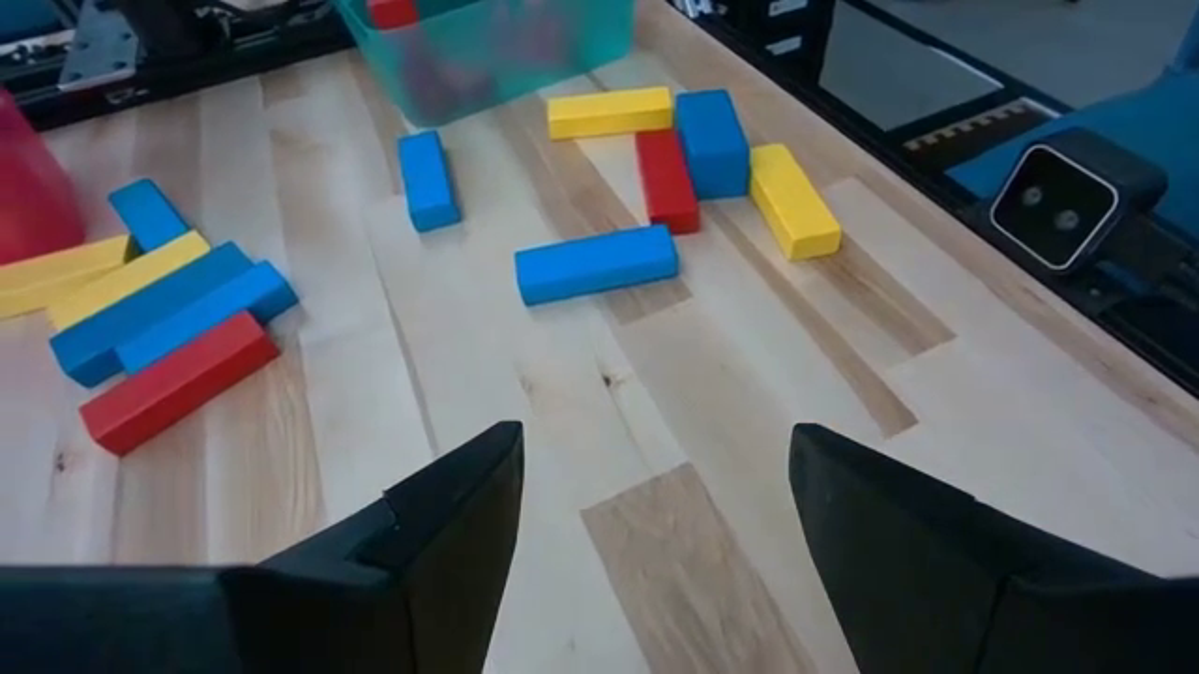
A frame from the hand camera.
> What's the distance from my viewpoint to the red block at (135, 410)? A rough figure will do. Tell me briefly.
0.25 meters from the camera.
> width of the blue block at (613, 261)? A rough figure will do. Tell me briefly.
Probably around 0.03 meters.
> the yellow block at (806, 227), width
A rough figure will do. Tell me briefly.
Something like 0.03 meters.
> Check whether the width of the red block at (135, 410) is under 0.05 meters. Write 1 for yes and 0 for no.
1
